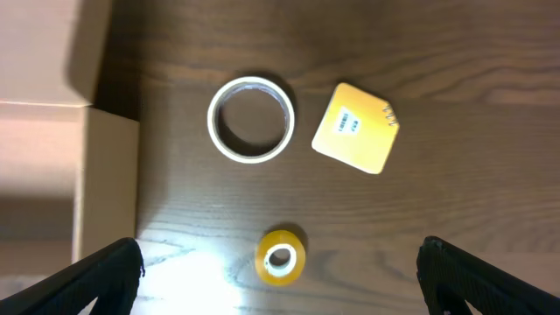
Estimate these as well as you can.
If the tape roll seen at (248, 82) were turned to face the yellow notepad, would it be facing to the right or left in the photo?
right

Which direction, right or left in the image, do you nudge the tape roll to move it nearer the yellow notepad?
right

